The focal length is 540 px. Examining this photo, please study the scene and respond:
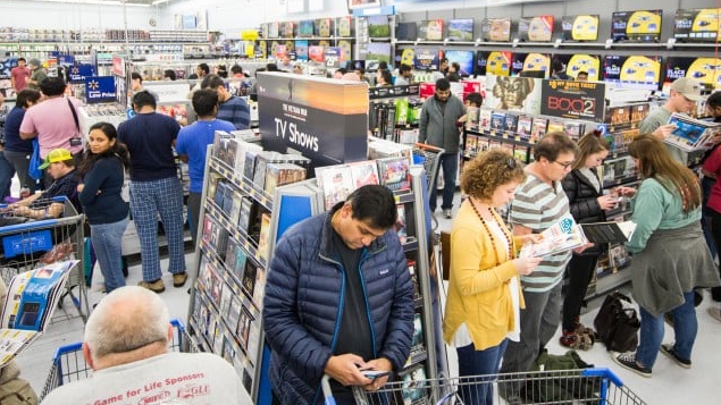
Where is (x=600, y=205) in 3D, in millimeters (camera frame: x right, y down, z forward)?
(1686, 25, 3933)

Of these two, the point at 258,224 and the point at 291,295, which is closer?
the point at 291,295

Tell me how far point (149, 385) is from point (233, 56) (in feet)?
55.1

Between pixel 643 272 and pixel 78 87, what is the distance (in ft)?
32.0

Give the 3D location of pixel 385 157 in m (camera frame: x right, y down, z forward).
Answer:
(0.12, -0.23, 2.70)

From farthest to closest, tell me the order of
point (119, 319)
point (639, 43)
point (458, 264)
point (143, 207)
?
1. point (639, 43)
2. point (143, 207)
3. point (458, 264)
4. point (119, 319)

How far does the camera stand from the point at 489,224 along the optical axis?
8.80 ft

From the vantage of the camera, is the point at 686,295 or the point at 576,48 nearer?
the point at 686,295

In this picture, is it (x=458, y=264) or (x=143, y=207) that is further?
(x=143, y=207)

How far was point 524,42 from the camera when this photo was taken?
12458 millimetres

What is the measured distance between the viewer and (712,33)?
9215mm

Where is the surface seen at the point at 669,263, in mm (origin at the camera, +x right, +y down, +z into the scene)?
(1973, 394, 3595)

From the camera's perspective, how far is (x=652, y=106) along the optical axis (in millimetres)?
5890

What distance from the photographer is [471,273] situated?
8.47 feet

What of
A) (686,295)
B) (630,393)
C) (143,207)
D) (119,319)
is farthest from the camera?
(143,207)

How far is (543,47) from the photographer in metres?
12.2

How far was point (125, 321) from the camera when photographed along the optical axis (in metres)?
1.41

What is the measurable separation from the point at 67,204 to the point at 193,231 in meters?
1.45

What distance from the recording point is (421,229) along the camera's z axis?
8.34ft

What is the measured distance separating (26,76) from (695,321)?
14.6 meters

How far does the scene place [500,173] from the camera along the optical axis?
2634mm

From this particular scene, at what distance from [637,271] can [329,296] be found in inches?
102

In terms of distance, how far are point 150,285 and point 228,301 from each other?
2247mm
